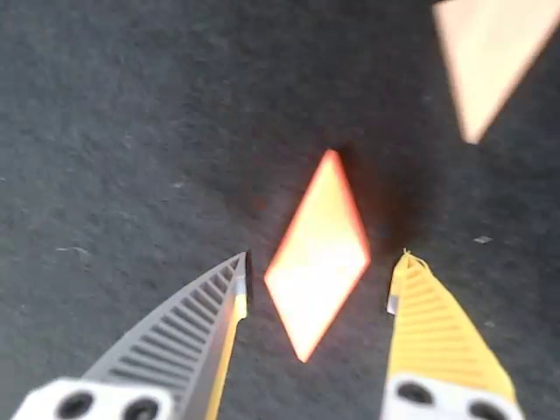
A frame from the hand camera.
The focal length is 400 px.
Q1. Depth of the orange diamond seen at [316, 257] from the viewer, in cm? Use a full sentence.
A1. The picture puts the orange diamond seen at [316, 257] at a depth of 13.1 centimeters.

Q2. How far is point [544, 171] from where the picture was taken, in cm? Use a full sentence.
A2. Point [544, 171] has a depth from the camera of 10.6 centimeters.

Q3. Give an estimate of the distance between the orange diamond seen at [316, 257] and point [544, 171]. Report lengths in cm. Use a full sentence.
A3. The Euclidean distance from the orange diamond seen at [316, 257] to point [544, 171] measures 6.8 centimeters.

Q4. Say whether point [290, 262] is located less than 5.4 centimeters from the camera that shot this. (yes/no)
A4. no

